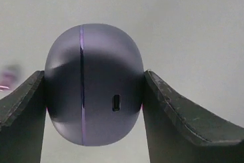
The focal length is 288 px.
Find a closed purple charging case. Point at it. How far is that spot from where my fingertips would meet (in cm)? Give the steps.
Where the fingertips would meet: pixel (96, 77), depth ≈ 14.9 cm
Closed purple charging case: pixel (94, 83), depth ≈ 12.4 cm
Forward = object depth - fingertip depth = 12.4 - 14.9 = -2.5 cm
Right of the fingertips ≈ 0.0 cm
Down from the fingertips ≈ 0.0 cm
Straight-line distance = √(forward² + right² + down²) = √((-2.5)² + 0.0² + 0.0²) = 2.5 cm
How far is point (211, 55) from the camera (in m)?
0.244
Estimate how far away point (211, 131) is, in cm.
7.3
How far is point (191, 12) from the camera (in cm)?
24.7
